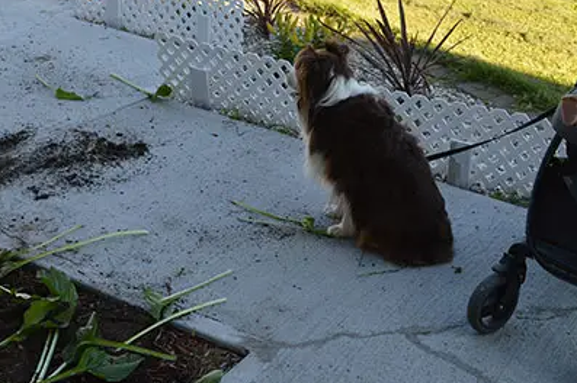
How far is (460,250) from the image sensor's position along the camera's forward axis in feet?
14.8

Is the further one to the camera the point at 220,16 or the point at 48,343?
the point at 220,16

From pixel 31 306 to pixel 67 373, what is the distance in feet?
1.41

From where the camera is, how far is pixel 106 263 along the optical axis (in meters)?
4.24

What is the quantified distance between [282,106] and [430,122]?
1.12 meters

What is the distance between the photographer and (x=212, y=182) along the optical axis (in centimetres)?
512

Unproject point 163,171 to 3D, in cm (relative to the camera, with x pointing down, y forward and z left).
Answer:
(-12, 519, 79)

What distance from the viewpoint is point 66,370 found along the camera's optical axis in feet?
11.4

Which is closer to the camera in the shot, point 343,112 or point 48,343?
point 48,343

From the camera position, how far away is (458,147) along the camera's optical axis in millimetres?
5253

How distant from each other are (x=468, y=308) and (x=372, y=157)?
929mm

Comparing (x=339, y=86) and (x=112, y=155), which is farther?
(x=112, y=155)

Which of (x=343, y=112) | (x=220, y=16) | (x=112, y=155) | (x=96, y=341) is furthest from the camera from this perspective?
(x=220, y=16)

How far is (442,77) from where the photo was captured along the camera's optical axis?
23.6 ft

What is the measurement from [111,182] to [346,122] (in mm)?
1636

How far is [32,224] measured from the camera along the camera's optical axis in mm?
4525

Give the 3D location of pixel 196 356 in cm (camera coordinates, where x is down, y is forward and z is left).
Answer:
(73, 363, 41)

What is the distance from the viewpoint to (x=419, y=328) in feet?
12.6

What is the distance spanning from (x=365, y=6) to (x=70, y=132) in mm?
4186

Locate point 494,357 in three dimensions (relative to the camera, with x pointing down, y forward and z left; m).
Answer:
(0.75, 3.68, -0.93)

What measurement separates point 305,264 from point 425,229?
647 millimetres

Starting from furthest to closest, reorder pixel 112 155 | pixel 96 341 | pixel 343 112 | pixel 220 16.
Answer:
pixel 220 16 → pixel 112 155 → pixel 343 112 → pixel 96 341

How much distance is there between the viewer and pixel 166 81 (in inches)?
251
